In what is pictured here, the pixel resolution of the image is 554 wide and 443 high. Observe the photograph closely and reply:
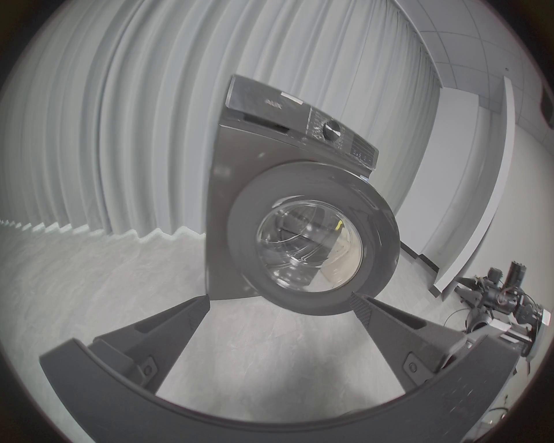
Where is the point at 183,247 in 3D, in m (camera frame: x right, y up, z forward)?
(-0.603, -0.170, 0.873)

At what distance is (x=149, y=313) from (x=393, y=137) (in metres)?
2.327

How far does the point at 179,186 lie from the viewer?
31.60 inches

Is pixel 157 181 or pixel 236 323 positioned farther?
pixel 157 181

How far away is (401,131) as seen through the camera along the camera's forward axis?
3.893 feet

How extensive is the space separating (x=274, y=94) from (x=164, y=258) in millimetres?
951

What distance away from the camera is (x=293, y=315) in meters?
0.703

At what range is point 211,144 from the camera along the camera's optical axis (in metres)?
0.718

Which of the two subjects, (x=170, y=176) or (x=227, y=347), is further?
(x=170, y=176)

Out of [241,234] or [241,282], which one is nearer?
[241,234]

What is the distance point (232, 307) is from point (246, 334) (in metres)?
0.150

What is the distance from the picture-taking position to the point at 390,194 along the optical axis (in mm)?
1718

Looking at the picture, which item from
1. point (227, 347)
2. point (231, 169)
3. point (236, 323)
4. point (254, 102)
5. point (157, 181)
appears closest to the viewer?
point (254, 102)

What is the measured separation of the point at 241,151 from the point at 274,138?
3.58 inches

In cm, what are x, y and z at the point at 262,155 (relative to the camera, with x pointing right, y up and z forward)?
(-3.5, 17.2, 37.1)

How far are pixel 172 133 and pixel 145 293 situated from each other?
0.811 metres

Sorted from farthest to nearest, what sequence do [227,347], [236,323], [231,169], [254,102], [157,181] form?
1. [157,181]
2. [236,323]
3. [227,347]
4. [231,169]
5. [254,102]

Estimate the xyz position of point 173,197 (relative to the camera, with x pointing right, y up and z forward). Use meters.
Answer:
(-0.628, 0.145, 0.809)

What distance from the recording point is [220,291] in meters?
0.606

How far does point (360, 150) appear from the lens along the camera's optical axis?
0.468m

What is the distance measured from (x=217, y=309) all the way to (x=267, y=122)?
30.02 inches

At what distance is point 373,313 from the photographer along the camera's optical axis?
0.065m

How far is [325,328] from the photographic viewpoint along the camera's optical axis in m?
0.664
